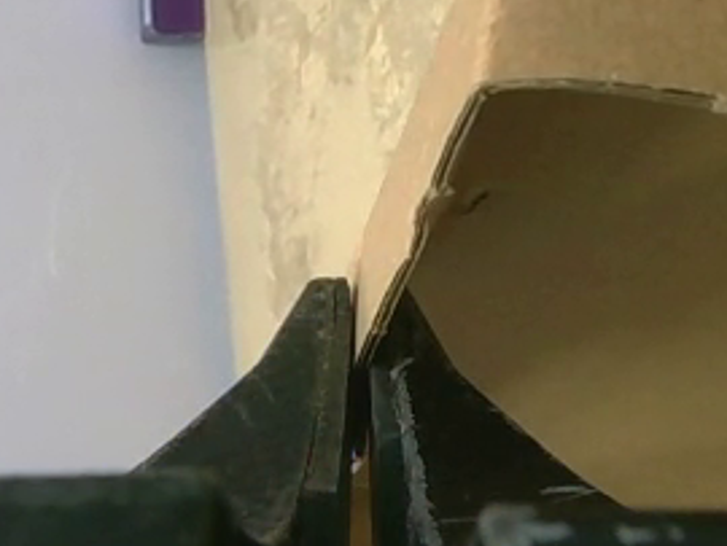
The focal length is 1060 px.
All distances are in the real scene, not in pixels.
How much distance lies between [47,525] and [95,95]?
0.797m

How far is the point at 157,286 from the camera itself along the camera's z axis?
2.604ft

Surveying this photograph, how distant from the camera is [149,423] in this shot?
77.9 centimetres

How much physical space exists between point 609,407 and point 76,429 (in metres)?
0.634

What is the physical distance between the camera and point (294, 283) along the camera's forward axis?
62.4cm

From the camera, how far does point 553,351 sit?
164 millimetres

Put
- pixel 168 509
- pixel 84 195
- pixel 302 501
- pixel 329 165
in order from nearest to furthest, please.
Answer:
pixel 168 509 → pixel 302 501 → pixel 329 165 → pixel 84 195

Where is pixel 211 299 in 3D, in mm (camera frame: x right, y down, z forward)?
(-115, 19, 806)

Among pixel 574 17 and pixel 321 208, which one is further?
pixel 321 208

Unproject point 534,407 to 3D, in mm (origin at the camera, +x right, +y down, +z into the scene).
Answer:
(29, 22, 179)

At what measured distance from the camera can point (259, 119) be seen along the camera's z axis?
2.191ft

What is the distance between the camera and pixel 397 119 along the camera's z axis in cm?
47.6

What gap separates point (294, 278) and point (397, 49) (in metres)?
0.191

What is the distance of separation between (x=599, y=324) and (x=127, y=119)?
689 millimetres

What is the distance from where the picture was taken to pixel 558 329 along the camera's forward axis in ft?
0.519

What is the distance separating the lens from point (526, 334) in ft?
0.522

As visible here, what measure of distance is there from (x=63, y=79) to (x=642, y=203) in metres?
0.717

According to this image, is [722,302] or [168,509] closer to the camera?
[168,509]

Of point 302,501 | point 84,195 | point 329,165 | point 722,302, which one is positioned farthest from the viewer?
point 84,195

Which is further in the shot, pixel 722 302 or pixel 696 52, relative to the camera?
pixel 722 302

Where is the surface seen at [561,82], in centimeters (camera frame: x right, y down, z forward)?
(1.6, -1.6, 8.6)

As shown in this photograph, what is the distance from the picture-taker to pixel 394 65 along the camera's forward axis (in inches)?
18.62

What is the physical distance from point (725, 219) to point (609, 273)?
1.8cm
